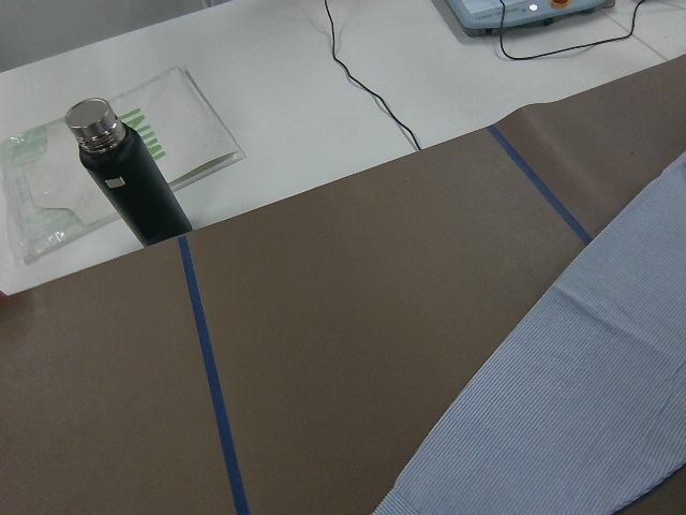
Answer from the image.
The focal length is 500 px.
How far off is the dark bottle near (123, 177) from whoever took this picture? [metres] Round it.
Maybe 0.59 metres.
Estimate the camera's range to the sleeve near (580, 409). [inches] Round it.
17 inches or so.
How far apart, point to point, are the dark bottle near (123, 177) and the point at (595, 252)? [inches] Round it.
Around 21 inches.
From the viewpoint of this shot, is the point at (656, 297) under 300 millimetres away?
no
